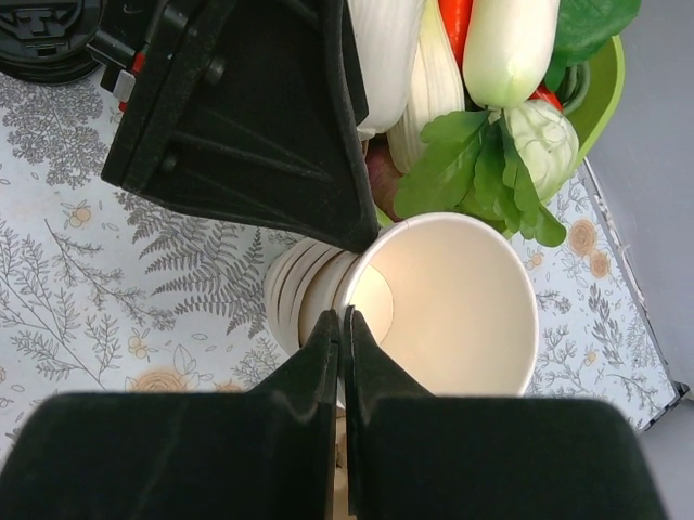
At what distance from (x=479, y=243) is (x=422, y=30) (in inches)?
7.56

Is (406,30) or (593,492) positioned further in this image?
(406,30)

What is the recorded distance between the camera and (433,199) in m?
0.293

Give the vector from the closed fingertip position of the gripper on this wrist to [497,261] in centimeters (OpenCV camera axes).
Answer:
(6.2, -2.0, 2.2)

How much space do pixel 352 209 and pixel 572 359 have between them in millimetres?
436

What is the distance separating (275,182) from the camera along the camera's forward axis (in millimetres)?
128

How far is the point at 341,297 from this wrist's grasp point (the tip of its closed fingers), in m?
0.009

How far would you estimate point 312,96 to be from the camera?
108 mm

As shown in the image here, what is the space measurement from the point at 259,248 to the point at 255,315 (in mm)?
58

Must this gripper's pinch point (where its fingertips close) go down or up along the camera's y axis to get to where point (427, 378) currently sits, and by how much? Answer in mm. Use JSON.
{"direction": "down", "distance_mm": 34}

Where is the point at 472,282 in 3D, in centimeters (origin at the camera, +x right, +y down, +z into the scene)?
(5.4, 0.8, 18.5)

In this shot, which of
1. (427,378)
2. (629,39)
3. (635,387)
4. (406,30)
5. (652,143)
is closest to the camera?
(427,378)

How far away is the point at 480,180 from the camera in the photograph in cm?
29.2

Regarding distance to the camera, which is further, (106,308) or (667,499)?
(667,499)

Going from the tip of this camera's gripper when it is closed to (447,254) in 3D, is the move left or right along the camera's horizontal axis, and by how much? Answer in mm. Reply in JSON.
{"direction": "right", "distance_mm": 44}

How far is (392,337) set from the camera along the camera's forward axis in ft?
0.734

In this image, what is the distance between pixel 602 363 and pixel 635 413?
0.288 ft

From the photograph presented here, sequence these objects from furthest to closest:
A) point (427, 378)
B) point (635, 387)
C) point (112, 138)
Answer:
point (635, 387) > point (112, 138) > point (427, 378)

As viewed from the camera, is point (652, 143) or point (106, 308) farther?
point (652, 143)

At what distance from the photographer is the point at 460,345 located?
0.194 meters

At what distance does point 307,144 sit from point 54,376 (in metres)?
0.315

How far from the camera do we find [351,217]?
0.466 feet

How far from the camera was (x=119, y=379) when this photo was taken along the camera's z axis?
1.098 ft

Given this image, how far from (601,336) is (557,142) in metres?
0.292

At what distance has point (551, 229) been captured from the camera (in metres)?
0.291

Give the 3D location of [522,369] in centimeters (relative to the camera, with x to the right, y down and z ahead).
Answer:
(7.0, 4.2, 16.9)

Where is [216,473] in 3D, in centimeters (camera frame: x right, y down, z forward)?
(-0.9, 1.5, 3.0)
